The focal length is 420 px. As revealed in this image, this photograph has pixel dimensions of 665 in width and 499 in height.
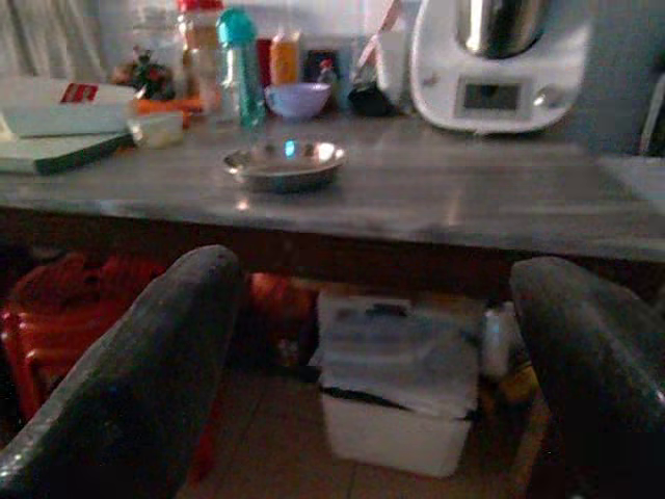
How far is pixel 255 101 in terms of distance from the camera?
82.3 centimetres

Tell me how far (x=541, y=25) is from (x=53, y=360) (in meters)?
1.020

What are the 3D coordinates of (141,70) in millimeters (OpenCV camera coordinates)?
(-432, -392, 955)

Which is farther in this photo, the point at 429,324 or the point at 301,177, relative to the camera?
the point at 429,324

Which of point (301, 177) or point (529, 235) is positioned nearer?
point (529, 235)

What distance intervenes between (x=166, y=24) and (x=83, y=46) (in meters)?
0.267

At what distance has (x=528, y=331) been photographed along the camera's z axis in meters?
0.092

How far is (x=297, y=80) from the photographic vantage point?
0.987m

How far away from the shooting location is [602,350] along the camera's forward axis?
2.61 inches

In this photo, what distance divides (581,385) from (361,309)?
36.92 inches

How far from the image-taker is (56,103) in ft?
2.274

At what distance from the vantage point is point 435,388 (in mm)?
815

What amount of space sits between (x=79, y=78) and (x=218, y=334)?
52.74 inches

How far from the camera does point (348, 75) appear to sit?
3.202 ft

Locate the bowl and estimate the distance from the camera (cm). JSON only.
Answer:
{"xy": [284, 163], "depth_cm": 55.3}

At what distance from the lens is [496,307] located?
3.179ft

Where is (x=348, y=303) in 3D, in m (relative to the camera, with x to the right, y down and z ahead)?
(0.040, 0.143, 1.005)

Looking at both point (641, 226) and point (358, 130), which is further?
point (358, 130)
